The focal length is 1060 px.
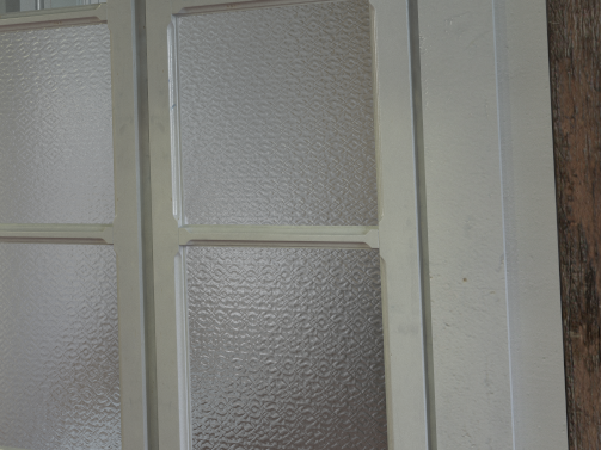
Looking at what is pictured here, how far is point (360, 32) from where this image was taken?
174cm

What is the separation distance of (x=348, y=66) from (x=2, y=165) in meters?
0.74

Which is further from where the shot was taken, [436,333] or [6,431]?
[6,431]

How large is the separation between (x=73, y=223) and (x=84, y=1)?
1.38ft

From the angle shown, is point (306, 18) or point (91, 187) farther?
point (91, 187)

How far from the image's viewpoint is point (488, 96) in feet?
5.42

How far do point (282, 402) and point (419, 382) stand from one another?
251 millimetres

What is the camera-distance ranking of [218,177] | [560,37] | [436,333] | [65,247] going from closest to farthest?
1. [560,37]
2. [436,333]
3. [218,177]
4. [65,247]

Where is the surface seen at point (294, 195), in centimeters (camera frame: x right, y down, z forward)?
(-1, -5, 181)

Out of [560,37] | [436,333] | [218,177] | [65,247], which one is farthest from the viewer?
[65,247]

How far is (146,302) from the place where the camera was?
195 centimetres

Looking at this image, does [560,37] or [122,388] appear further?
[122,388]

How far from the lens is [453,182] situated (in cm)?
169

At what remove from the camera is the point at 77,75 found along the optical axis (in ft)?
6.42

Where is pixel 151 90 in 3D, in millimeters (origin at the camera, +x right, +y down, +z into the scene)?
(-268, -241, 1881)

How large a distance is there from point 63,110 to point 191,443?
25.6 inches

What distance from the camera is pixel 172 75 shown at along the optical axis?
1869 millimetres

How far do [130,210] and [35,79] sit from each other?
333mm

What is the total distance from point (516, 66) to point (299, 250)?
18.6 inches

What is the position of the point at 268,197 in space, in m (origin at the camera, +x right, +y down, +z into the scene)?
(-0.06, -0.05, 1.83)

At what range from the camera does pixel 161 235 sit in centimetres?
190

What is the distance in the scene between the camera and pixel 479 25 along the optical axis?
1.65 m

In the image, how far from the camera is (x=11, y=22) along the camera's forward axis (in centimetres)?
199
